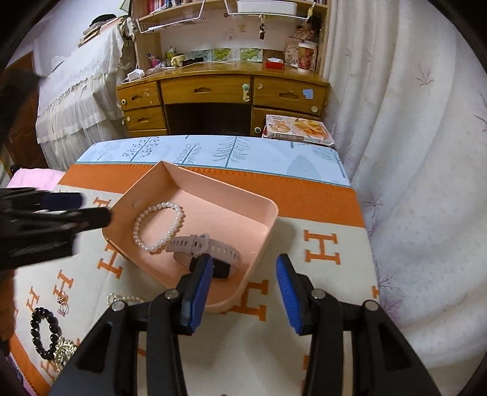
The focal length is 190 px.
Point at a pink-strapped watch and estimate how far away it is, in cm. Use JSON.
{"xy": [186, 248], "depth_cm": 15.3}
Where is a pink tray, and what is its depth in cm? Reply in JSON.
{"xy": [239, 217], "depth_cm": 23.3}
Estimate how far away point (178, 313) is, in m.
0.068
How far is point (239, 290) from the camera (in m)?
0.137
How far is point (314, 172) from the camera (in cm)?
29.9
